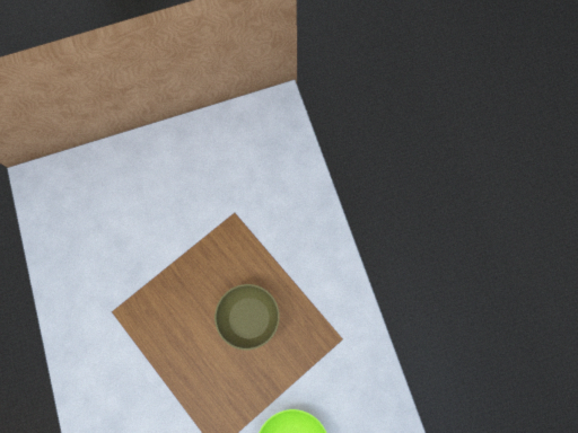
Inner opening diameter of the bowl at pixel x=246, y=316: 12 centimetres
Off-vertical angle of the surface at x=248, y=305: 89°
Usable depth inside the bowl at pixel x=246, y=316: 5 centimetres
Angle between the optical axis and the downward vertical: 14°
